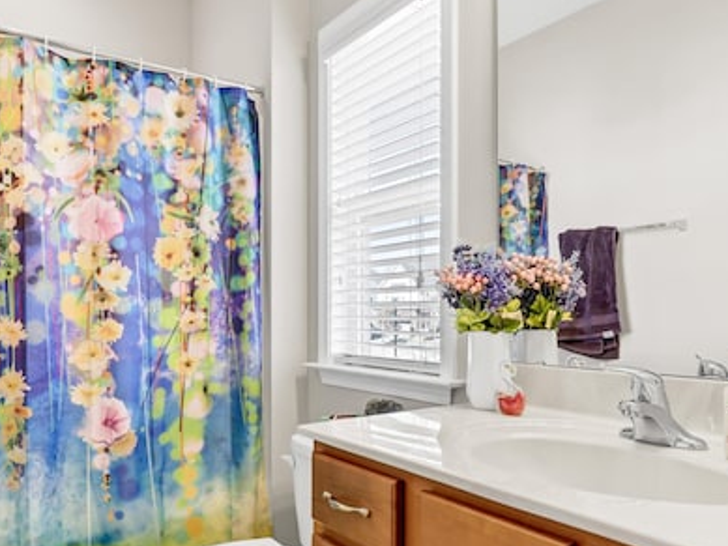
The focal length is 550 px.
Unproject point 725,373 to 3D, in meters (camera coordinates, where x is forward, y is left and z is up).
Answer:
(1.01, -0.67, -0.19)

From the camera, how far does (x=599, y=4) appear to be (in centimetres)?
130

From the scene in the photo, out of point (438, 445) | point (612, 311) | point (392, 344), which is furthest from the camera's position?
point (392, 344)

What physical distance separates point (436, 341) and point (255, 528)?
1052 mm

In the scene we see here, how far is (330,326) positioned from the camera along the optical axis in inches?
79.7

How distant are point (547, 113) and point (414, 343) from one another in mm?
733

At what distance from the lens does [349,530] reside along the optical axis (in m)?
0.98

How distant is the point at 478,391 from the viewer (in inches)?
51.5

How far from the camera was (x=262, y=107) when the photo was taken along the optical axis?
2.16 m

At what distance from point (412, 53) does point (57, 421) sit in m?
1.58

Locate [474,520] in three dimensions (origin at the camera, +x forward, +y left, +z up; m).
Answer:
(0.75, -0.15, -0.35)

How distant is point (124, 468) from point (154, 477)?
0.34ft

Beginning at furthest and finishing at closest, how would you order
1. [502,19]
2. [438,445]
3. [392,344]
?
1. [392,344]
2. [502,19]
3. [438,445]

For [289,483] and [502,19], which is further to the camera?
[289,483]

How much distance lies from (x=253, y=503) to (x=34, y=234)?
1.18 m

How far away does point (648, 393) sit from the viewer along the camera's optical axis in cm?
99

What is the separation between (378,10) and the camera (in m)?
1.81

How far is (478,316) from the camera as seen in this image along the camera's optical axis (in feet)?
4.27

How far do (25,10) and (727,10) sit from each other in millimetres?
2611

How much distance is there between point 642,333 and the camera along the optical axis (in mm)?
1169

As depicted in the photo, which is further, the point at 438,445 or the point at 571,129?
the point at 571,129

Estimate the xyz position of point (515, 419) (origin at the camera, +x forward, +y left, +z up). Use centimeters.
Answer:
(118, -33, -32)

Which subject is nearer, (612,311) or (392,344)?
(612,311)
